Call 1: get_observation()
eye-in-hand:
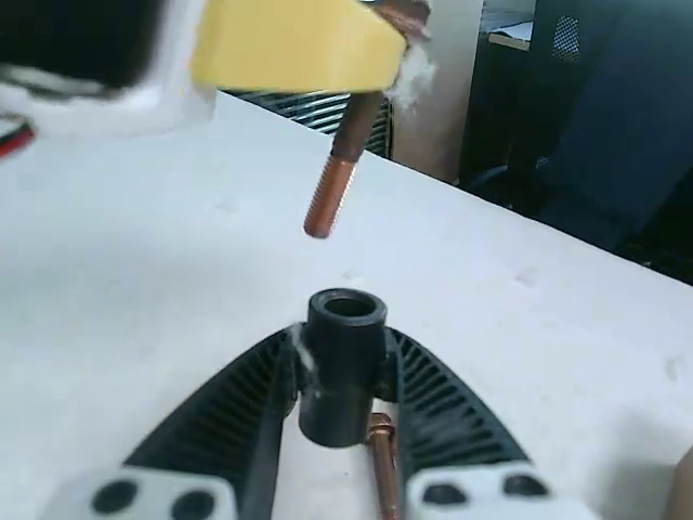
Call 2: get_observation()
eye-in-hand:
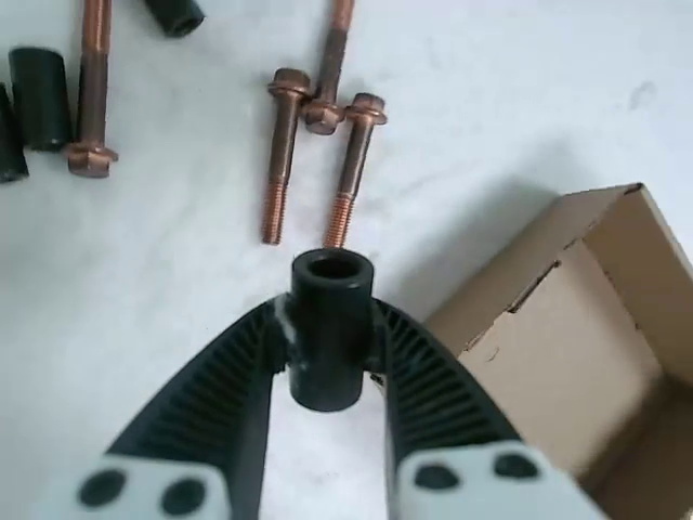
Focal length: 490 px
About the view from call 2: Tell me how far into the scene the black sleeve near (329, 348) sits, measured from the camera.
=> 4.5 inches
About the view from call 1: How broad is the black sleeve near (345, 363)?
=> 0.8 inches
